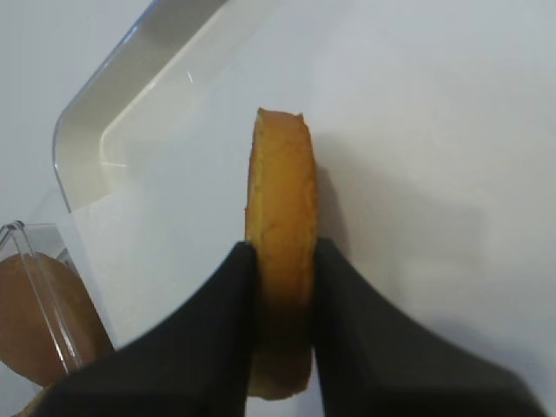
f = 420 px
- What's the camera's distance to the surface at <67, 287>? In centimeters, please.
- Around 25.5 centimeters.
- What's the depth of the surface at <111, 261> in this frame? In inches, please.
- The camera is 10.0 inches from the surface at <111, 261>.
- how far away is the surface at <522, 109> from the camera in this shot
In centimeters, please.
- That's 14.1 centimeters.
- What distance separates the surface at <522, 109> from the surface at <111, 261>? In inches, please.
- The distance is about 8.8 inches.
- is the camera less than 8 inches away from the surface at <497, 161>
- yes
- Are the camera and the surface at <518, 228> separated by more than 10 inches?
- no
